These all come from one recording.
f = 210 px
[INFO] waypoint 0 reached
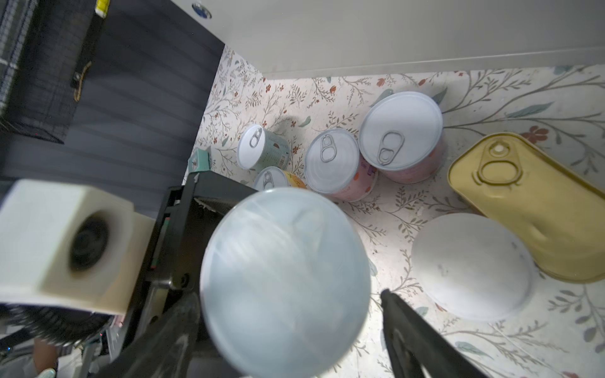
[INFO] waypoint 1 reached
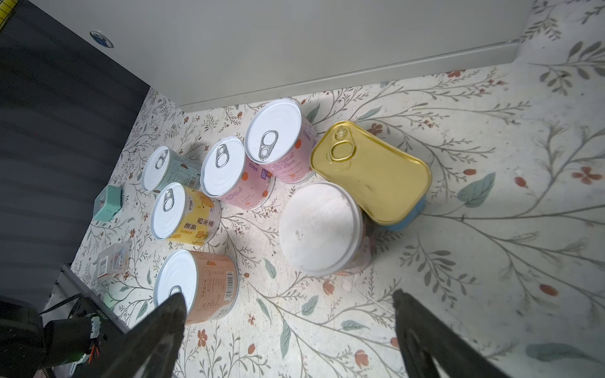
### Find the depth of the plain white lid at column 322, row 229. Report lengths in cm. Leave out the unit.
15.3

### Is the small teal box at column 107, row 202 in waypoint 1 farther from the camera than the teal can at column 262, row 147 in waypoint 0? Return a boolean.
true

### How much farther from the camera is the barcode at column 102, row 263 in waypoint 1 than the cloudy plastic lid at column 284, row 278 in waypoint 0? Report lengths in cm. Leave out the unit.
31.2

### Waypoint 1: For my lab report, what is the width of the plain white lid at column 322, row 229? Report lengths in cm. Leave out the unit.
6.3

